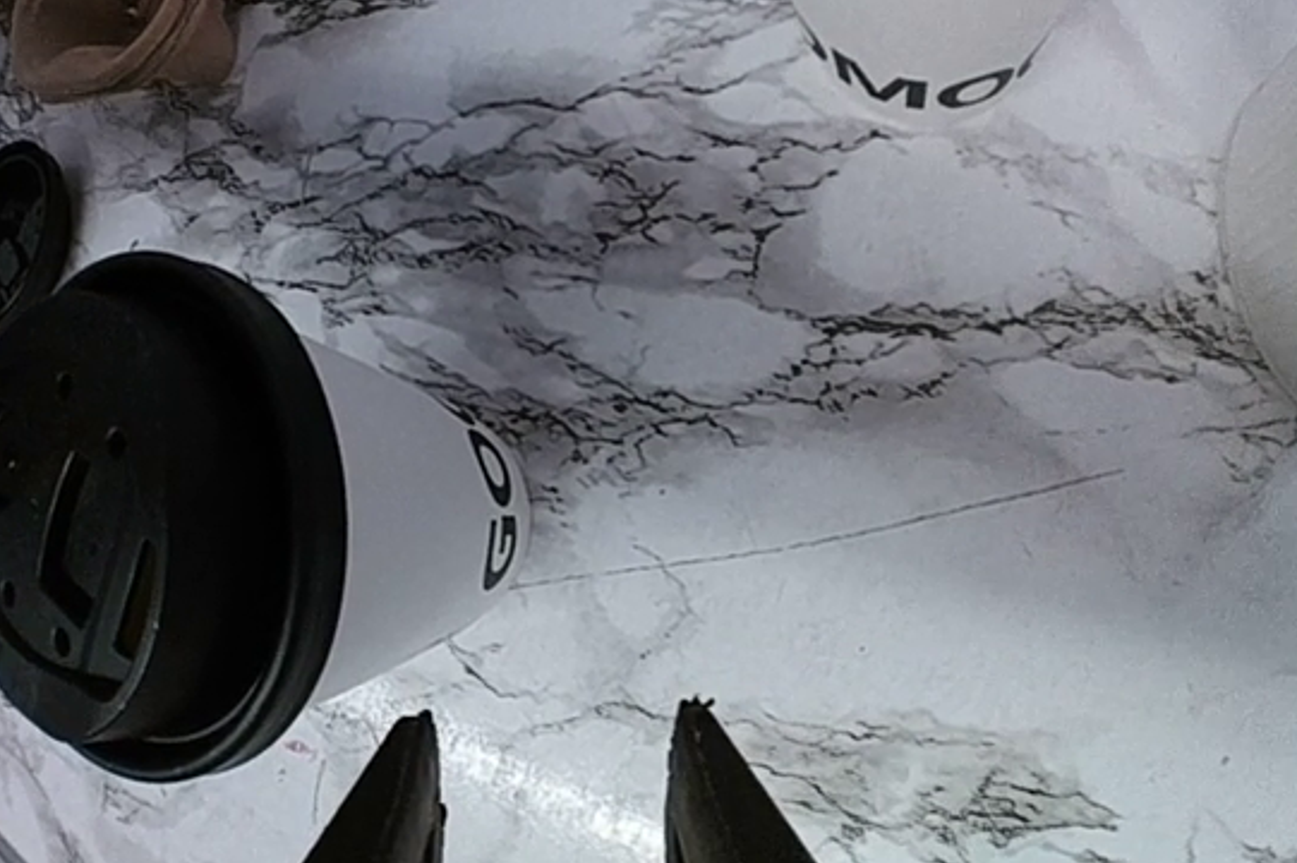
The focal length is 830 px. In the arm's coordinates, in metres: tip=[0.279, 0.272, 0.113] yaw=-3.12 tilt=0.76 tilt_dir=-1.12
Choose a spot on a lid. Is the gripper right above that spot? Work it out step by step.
Lid: pixel (149, 485)
Where the gripper would land: (708, 635)
Offset right in the picture ≈ -0.050 m
Offset up in the picture ≈ 0.033 m
Picture right, in the arm's axes = (cos(yaw), sin(yaw)) = (cos(-3.12), sin(-3.12)) = (-1.000, -0.022)
Picture up, in the arm's axes = (-sin(yaw), cos(yaw)) = (0.022, -1.000)
Move = offset right × picture right + offset up × picture up = -0.050 × (-1.000, -0.022) + 0.033 × (0.022, -1.000) = (0.051, -0.032) m
Goal = tip + move = (0.279, 0.272) + (0.051, -0.032) = (0.330, 0.240) m
Distance to move = √(0.051² + (-0.032)²) = 0.060 m
Lined up (within 0.02 m)? 0.060 ≥ 0.02, so no
